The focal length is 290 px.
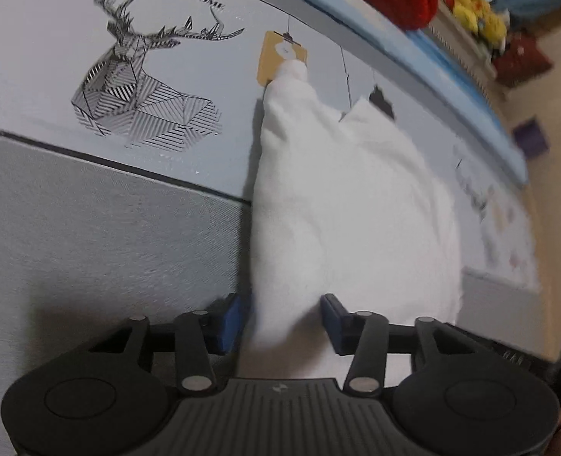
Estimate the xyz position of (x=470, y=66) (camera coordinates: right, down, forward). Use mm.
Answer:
(958, -823, 1035)

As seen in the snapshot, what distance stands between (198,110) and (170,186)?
0.07 meters

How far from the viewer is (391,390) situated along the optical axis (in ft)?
0.19

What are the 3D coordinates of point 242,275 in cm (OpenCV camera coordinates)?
(-2.6, 3.2, 18.9)

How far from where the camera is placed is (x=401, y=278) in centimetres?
21.3

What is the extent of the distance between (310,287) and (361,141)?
0.15 m

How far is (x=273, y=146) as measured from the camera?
0.19m

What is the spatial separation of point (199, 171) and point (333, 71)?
9.86 inches

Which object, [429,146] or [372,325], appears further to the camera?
[429,146]

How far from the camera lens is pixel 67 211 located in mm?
138

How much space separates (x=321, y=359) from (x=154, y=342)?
0.362 ft

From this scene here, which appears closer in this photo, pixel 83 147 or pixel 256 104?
pixel 83 147

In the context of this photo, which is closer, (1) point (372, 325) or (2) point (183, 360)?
(2) point (183, 360)

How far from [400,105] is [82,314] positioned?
0.49 meters

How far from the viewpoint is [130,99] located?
0.588ft

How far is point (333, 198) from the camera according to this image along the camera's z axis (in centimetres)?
20.2

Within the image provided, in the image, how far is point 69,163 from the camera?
14.5 centimetres

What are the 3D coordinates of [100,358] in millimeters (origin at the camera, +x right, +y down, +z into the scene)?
(-50, 36, 61)

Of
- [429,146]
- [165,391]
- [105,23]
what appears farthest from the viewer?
[429,146]

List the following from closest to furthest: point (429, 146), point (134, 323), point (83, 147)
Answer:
1. point (134, 323)
2. point (83, 147)
3. point (429, 146)

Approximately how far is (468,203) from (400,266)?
348 mm

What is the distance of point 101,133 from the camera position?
6.37 inches

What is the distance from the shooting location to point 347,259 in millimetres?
195
